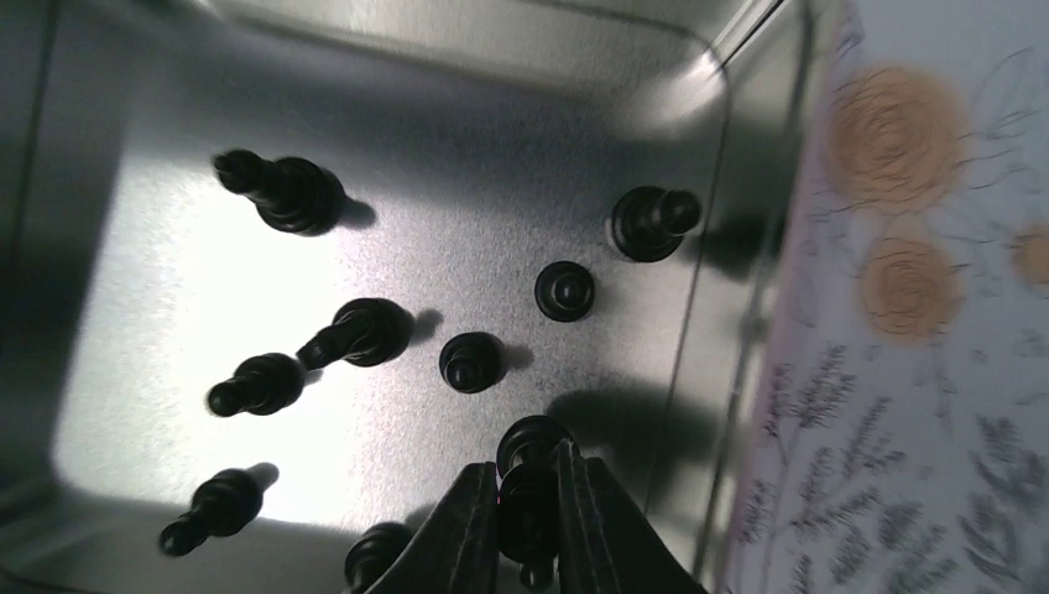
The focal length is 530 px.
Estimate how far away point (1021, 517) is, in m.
0.149
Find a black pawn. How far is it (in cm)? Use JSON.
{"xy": [657, 213], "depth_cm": 11.5}
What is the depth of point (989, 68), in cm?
14.6
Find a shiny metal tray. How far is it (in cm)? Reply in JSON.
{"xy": [490, 114], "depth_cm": 14.1}
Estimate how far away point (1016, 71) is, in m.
0.146
